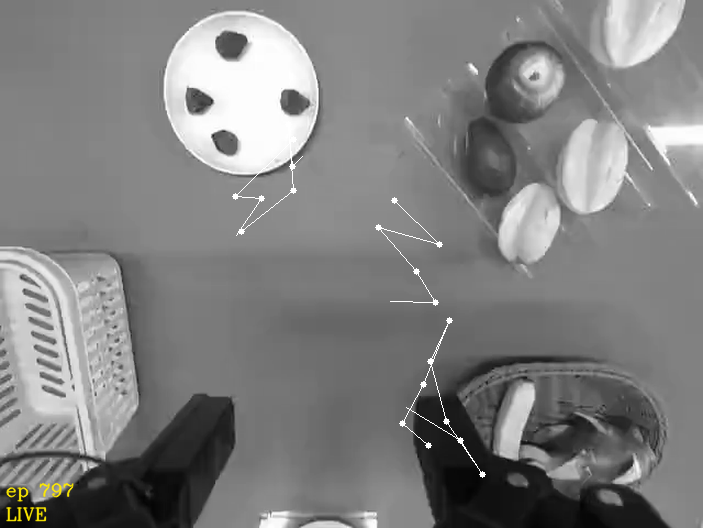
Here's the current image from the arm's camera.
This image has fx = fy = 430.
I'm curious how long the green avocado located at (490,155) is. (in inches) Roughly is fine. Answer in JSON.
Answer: {"answer_in": 4}
